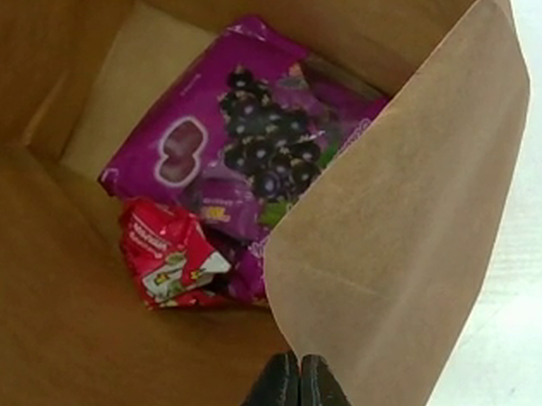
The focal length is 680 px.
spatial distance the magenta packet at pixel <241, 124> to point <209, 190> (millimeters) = 39
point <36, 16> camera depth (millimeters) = 350
